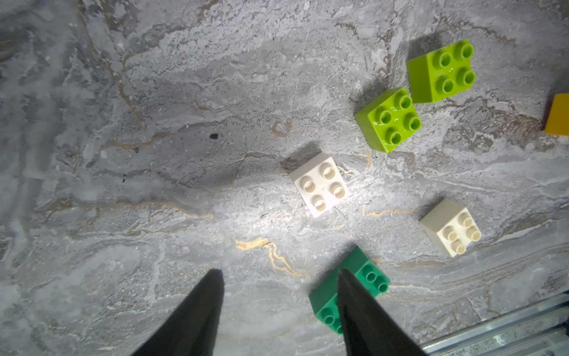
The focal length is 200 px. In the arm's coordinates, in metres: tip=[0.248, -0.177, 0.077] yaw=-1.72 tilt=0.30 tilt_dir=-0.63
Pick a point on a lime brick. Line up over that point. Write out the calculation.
Lime brick: at (441, 73)
Where the gripper would land: (268, 218)
Offset right in the picture ≈ 0.119 m
Offset up in the picture ≈ 0.102 m
Picture right, in the arm's axes = (cos(yaw), sin(yaw)) = (cos(-1.72), sin(-1.72)) = (-0.149, -0.989)
Picture up, in the arm's axes = (-sin(yaw), cos(yaw)) = (0.989, -0.149)
Move = offset right × picture right + offset up × picture up = 0.119 × (-0.149, -0.989) + 0.102 × (0.989, -0.149) = (0.083, -0.133) m
New position = tip + move = (0.248, -0.177) + (0.083, -0.133) = (0.331, -0.310) m
Length of the move = √(0.083² + (-0.133)²) = 0.157 m
Lined up already (within 0.02 m)? 0.157 ≥ 0.02, so no
